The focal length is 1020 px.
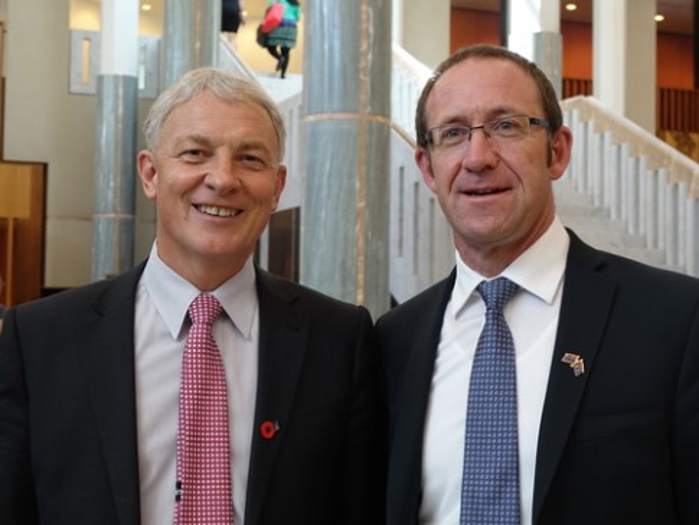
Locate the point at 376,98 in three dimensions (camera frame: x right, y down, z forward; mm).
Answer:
(142, -846, 5257)

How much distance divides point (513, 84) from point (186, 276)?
802mm

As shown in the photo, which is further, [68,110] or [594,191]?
[68,110]

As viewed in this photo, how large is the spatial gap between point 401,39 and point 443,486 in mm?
15235

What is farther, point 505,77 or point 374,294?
point 374,294

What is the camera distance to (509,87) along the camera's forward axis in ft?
7.04

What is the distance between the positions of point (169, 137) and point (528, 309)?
2.73 ft

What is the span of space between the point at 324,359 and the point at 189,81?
663 mm

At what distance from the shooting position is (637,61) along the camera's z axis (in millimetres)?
17946

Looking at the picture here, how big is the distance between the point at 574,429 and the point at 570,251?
429mm

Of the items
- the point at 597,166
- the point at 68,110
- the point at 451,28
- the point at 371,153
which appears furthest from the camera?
the point at 451,28

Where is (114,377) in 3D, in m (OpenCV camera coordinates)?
(-0.47, 0.23, 2.05)

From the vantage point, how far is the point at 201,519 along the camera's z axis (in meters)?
1.96

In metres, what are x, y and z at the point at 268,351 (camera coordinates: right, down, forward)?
(-0.17, 0.19, 2.15)

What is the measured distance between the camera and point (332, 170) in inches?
205

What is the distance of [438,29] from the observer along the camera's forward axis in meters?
17.5

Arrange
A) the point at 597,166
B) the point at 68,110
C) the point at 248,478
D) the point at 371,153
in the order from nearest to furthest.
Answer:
the point at 248,478 → the point at 371,153 → the point at 597,166 → the point at 68,110

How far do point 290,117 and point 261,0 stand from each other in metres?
10.5

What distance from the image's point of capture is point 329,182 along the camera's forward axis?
17.1ft

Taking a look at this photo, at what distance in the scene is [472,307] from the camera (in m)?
2.22

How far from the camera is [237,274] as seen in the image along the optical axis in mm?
2182

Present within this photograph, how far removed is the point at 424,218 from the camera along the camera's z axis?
7.81 meters

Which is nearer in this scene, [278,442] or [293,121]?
[278,442]
